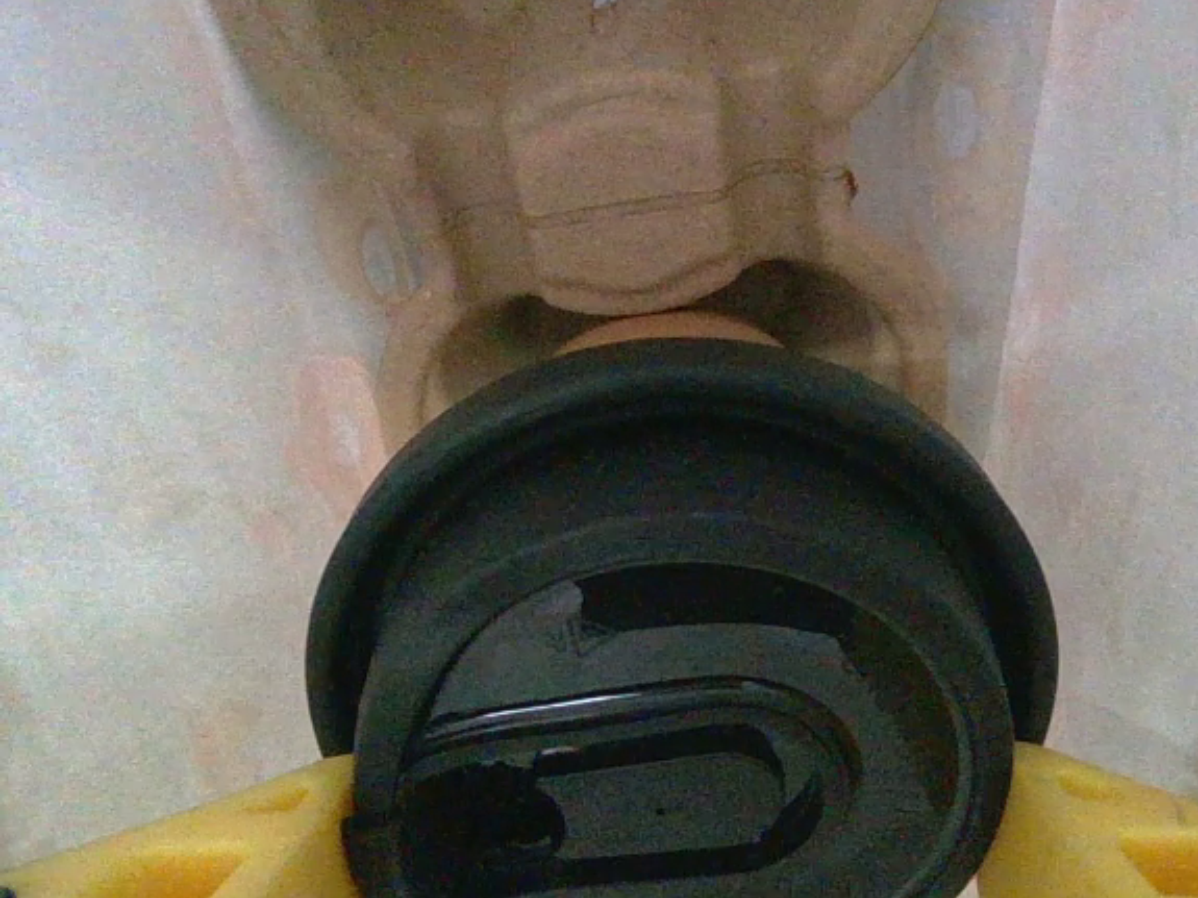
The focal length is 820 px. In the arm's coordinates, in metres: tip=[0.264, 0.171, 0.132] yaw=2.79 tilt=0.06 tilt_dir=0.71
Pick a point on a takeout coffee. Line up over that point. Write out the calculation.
Takeout coffee: pixel (688, 678)
Going straight down, the gripper lands at: (678, 798)
Offset right in the image ≈ 0.002 m
Offset up in the image ≈ 0.021 m
Image right, in the arm's axes = (cos(yaw), sin(yaw)) = (cos(2.79), sin(2.79)) = (-0.939, 0.344)
Image up, in the arm's axes = (-sin(yaw), cos(yaw)) = (-0.344, -0.939)
Move = offset right · image right + offset up · image up = 0.002 · (-0.939, 0.344) + 0.021 · (-0.344, -0.939) = (-0.009, -0.019) m
New position = tip + move = (0.264, 0.171) + (-0.009, -0.019) = (0.255, 0.152) m
Distance to move = √((-0.009)² + (-0.019)²) = 0.021 m
Already lined up (within 0.02 m)? 0.021 ≥ 0.02, so no
